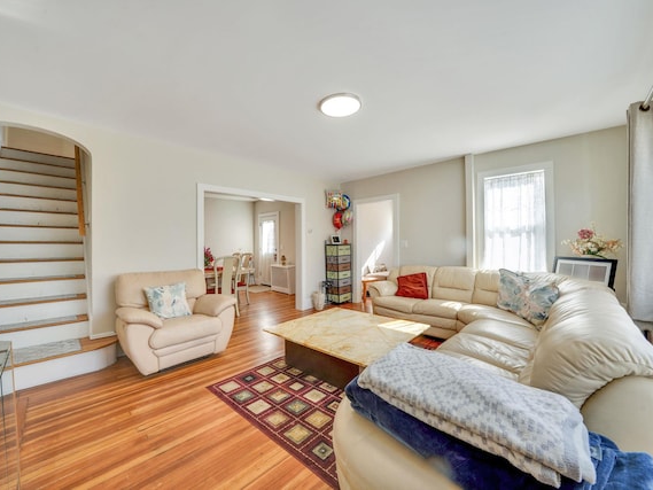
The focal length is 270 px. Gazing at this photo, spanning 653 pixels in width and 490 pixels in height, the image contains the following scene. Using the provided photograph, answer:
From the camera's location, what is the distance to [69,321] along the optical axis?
8.80ft

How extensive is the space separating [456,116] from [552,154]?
1.69 metres

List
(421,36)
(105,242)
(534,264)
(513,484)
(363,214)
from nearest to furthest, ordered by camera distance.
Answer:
(513,484) → (421,36) → (105,242) → (534,264) → (363,214)

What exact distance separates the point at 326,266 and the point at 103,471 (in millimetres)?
4278

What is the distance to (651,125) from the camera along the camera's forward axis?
229 centimetres

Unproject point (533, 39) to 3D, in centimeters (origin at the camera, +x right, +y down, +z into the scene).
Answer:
(125, -125, 173)

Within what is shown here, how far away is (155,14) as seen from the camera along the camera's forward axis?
1.42 meters

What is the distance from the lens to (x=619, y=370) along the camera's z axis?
0.94m

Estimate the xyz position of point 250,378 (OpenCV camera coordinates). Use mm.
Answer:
(-709, 1232, 2498)

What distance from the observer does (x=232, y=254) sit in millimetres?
7248

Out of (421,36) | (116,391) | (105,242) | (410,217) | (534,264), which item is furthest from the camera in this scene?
(410,217)

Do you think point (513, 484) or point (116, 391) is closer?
point (513, 484)

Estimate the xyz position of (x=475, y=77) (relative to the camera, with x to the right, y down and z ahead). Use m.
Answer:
(1.11, -1.25, 2.10)

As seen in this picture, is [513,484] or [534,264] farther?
[534,264]

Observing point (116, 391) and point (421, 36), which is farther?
point (116, 391)

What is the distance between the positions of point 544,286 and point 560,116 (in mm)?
1703

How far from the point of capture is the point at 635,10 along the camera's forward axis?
1557 mm

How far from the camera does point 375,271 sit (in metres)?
6.73

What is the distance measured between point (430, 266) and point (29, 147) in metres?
7.17

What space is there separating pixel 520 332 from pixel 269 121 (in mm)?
3048

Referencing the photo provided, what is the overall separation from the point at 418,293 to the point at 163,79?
12.2 ft

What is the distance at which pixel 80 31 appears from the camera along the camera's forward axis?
4.96 feet

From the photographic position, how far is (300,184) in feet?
16.2
